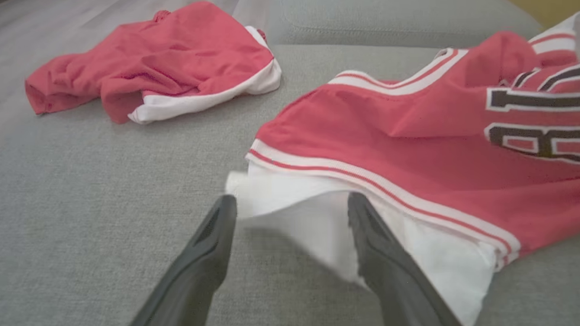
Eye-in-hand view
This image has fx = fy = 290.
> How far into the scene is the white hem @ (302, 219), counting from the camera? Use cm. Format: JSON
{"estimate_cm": 16.3}
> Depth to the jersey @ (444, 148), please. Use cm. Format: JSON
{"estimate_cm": 16.6}
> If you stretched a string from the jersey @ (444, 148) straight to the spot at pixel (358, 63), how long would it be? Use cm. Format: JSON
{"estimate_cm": 17.8}
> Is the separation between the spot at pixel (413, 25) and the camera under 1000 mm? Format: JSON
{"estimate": true}
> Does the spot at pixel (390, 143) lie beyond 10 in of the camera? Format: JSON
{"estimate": false}
